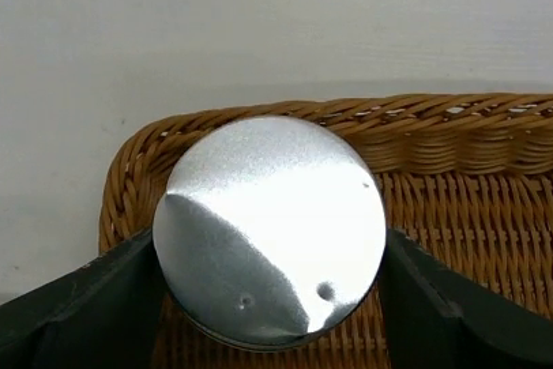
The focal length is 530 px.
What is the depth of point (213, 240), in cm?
13.0
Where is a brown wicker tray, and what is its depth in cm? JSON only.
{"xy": [516, 109], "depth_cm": 24.7}
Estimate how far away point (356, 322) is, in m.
0.273
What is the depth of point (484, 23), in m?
0.324
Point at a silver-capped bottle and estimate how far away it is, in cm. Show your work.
Pixel: (271, 230)
Endpoints: (169, 288), (370, 173)
Apparent size = sqrt((370 - 169)**2 + (288 - 173)**2) = 232 px
Real size ~ 5.7 cm
Distance = focal length * real size / apparent size = 530 * 5.7 / 232 = 13.0 cm
